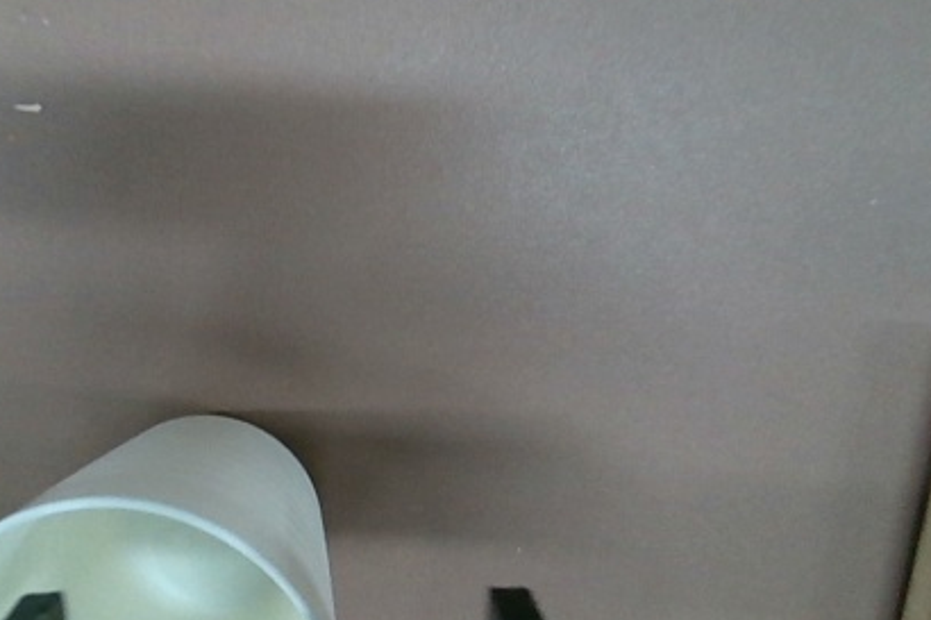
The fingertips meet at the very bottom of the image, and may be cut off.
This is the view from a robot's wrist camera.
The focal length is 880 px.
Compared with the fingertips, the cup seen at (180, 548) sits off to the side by 1 inch to the left.
